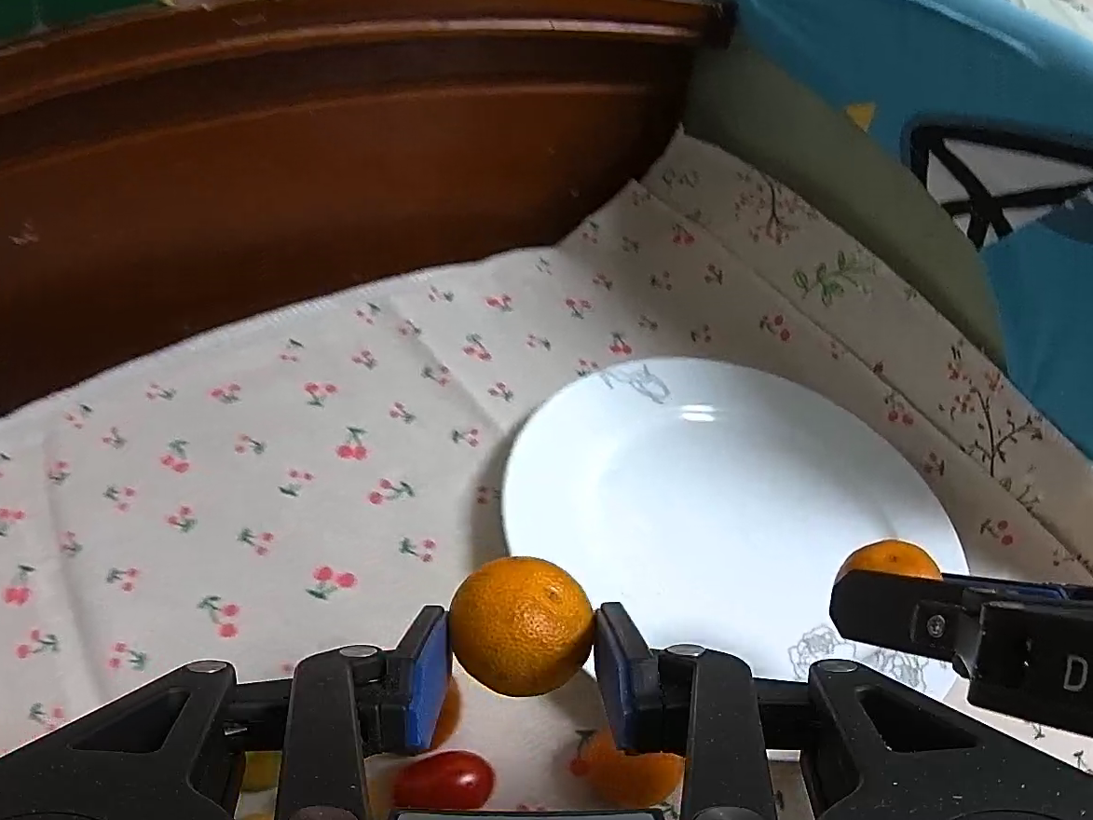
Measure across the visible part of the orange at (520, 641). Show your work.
Real size ≈ 2.9 cm
Edge pixels: (520, 557), (520, 695)
Apparent size = 695 − 557 = 138 px
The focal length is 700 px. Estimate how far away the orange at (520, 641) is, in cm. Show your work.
Depth = focal length × real size / apparent size = 700 × 2.9 / 138 = 14.7 cm
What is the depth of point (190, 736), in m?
0.073
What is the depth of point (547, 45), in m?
0.331
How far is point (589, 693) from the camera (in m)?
0.227
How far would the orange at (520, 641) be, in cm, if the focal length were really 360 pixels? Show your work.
Depth = focal length × real size / apparent size = 360 × 2.9 / 138 = 7.6 cm
